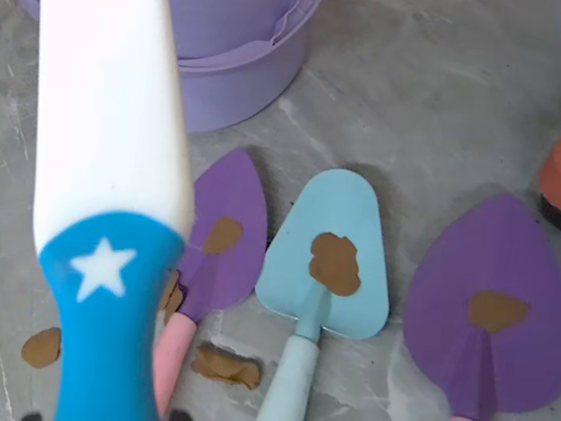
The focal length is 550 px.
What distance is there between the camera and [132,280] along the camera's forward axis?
9.8 centimetres

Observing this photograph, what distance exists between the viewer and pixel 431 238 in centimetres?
37.2

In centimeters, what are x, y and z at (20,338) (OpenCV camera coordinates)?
(-18.2, 8.7, 36.9)

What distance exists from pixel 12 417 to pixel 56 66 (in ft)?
0.995

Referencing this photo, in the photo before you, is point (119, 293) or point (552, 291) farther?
point (552, 291)

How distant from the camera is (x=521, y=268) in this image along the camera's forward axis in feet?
1.138

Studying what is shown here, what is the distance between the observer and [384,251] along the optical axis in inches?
14.58

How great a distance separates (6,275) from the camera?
39.2cm

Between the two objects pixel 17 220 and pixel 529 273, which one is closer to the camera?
pixel 529 273

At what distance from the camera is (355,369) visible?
13.51 inches

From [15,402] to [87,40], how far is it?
1.003 ft

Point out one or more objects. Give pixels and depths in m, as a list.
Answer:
- blue-and-white brush (108, 84): 0.118 m

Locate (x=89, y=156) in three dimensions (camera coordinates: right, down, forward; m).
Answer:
(-0.040, -0.010, 0.111)

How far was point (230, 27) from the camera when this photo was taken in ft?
1.070

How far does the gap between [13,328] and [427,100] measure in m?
0.321

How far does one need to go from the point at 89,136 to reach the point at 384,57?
351mm

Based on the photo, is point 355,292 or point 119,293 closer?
point 119,293

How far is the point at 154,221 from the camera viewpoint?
4.18 inches
